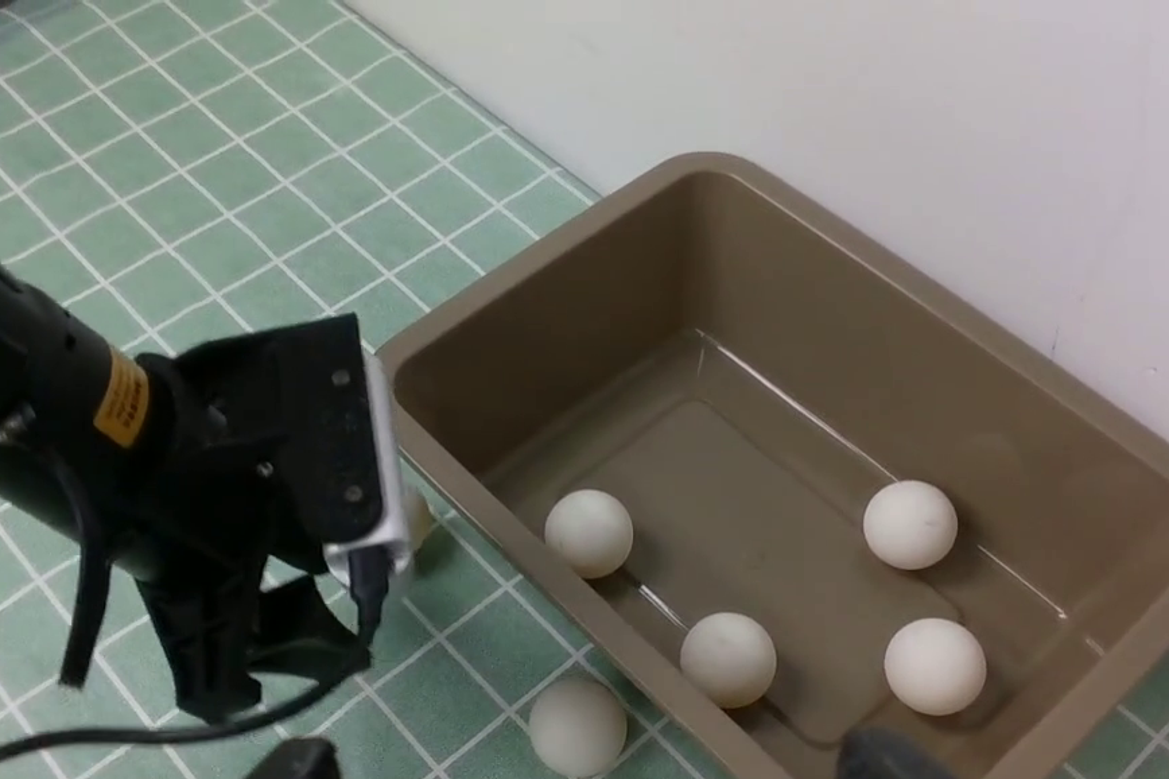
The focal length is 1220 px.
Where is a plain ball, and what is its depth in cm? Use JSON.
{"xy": [933, 658], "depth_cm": 49.9}
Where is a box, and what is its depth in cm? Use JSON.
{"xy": [706, 361], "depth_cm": 62.8}
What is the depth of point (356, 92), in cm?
74.8
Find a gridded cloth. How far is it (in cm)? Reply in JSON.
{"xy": [204, 157], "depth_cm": 71.5}
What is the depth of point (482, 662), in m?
0.54
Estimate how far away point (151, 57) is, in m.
0.76
